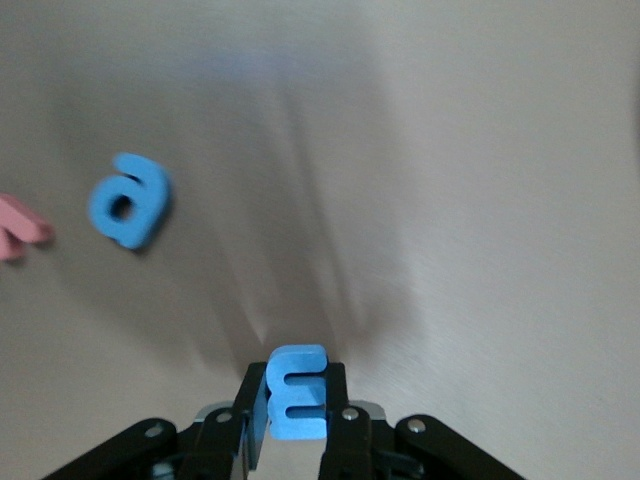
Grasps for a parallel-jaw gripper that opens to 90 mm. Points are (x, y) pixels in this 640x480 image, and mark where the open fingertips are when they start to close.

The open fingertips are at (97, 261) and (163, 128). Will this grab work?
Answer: Yes

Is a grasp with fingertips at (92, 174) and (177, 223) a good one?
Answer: Yes

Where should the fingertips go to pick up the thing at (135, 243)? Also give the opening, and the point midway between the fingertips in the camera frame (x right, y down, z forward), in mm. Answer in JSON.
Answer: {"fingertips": [[83, 167], [186, 230]], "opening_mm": 47, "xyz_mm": [-74, -17, 152]}

